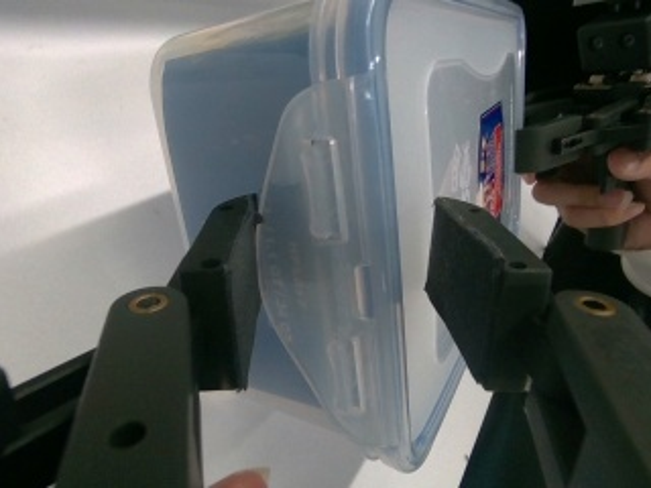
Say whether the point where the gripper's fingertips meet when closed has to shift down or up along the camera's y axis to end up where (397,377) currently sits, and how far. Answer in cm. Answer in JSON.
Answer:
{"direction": "down", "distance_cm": 3.2}

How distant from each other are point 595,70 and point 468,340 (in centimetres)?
25.6

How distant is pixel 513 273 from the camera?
79 millimetres

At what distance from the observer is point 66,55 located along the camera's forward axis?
0.558ft

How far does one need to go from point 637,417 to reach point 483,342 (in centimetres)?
3.4

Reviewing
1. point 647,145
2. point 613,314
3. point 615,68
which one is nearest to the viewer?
point 613,314

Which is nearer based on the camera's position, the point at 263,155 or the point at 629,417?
the point at 629,417

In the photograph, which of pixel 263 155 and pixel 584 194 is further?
pixel 584 194

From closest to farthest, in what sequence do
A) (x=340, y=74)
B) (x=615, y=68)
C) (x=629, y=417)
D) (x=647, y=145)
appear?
1. (x=629, y=417)
2. (x=340, y=74)
3. (x=647, y=145)
4. (x=615, y=68)

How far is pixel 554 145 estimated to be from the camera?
21.7cm

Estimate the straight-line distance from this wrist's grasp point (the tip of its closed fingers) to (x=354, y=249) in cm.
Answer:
0.8

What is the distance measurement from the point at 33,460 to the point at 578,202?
31.4 centimetres

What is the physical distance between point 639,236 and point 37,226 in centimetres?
35.2

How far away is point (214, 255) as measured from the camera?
86 mm

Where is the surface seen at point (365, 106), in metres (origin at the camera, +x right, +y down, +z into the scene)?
(0.008, -0.029, 0.095)

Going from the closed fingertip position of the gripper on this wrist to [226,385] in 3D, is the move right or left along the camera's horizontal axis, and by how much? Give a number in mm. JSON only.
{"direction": "left", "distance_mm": 27}

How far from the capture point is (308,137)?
102mm

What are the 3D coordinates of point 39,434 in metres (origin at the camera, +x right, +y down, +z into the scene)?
(-0.041, 0.027, 0.062)

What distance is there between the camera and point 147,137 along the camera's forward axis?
7.06 inches

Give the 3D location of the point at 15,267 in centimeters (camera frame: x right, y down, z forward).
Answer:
(-8.9, 0.7, 12.5)

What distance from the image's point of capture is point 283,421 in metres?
0.16

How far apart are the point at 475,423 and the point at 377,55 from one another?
216 mm

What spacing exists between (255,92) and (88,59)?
0.357 ft

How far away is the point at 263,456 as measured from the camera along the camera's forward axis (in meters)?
0.15

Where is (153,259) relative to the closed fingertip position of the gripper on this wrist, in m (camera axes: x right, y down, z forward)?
(-0.069, 0.003, 0.044)

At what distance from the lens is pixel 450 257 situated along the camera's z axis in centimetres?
10.3

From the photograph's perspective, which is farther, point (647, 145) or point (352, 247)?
point (647, 145)
